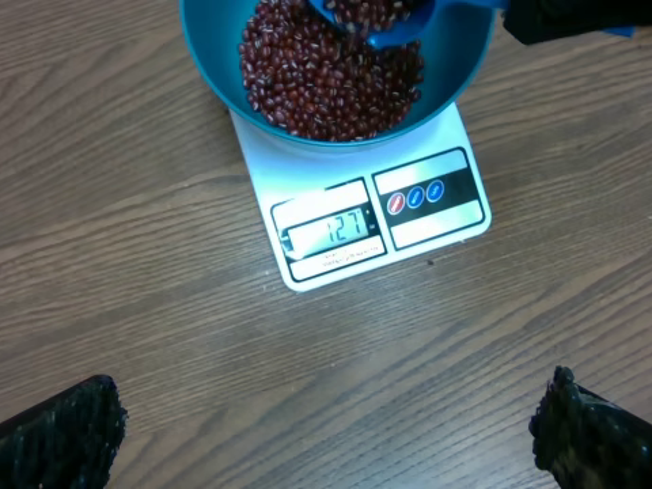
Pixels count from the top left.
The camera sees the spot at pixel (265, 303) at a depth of 31.6 cm.
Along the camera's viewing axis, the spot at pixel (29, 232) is 32.3 cm out.
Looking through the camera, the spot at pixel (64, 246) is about 32.2 cm away.
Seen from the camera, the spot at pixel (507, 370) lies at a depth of 30.9 cm.
